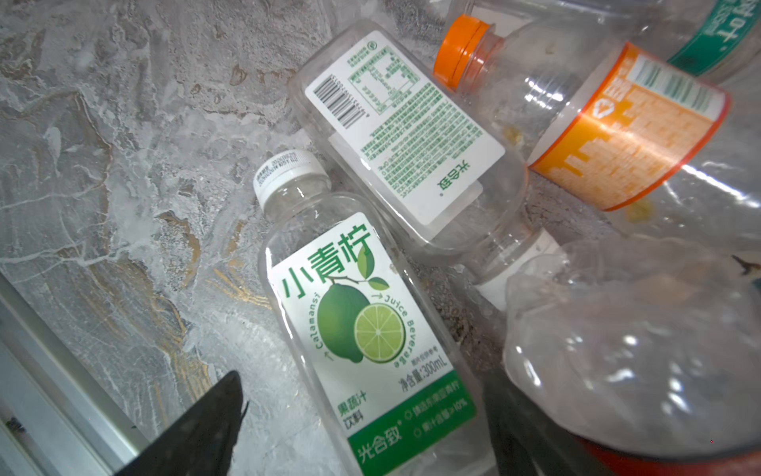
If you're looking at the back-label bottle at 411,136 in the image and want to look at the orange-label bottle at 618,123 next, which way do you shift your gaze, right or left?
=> Right
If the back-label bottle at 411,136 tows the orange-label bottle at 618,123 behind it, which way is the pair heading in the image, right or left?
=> Left
